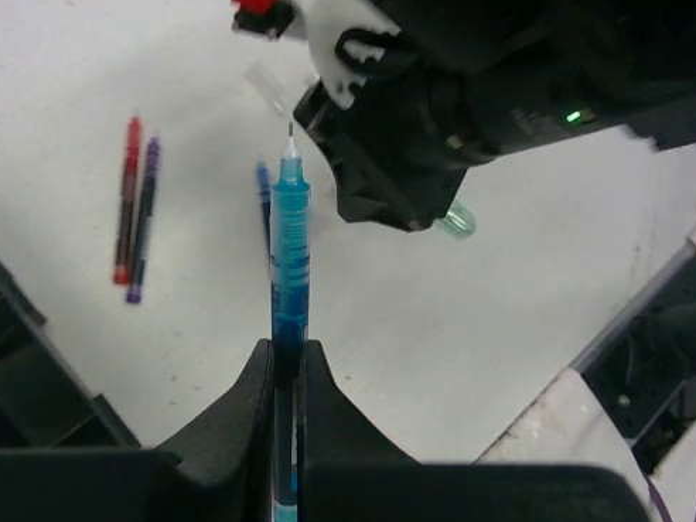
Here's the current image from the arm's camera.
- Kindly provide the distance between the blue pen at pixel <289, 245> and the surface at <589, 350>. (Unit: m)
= 0.432
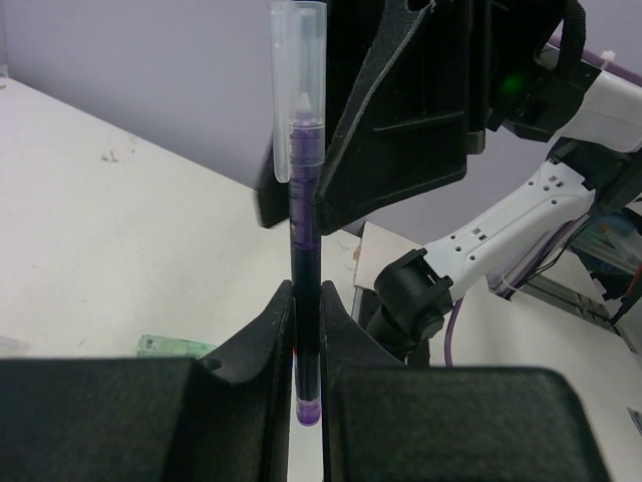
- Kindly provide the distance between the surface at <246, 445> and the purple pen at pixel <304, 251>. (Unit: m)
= 0.062
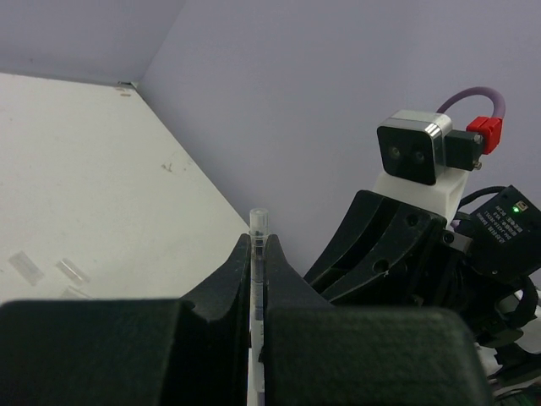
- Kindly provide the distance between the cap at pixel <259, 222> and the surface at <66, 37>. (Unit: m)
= 0.731
